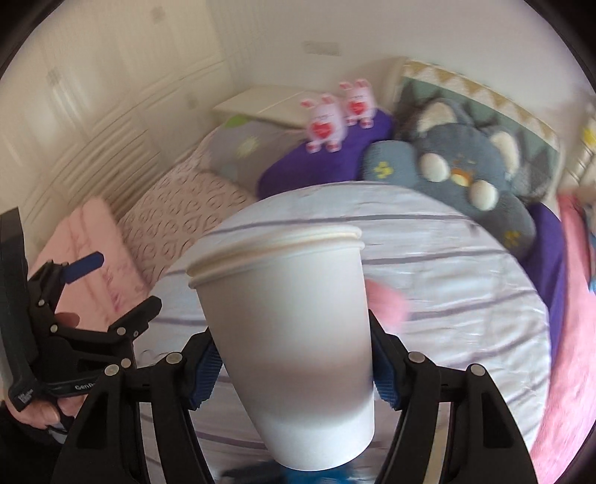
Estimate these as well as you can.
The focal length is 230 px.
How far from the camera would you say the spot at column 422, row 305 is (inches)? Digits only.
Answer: 8.4
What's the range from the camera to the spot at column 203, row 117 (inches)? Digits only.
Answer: 60.0
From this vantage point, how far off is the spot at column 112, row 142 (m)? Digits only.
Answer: 1.083
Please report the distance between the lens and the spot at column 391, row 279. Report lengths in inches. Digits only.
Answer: 9.3
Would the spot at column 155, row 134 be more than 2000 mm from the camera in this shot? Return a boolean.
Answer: false
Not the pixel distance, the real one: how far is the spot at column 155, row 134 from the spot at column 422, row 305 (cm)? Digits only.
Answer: 187.1
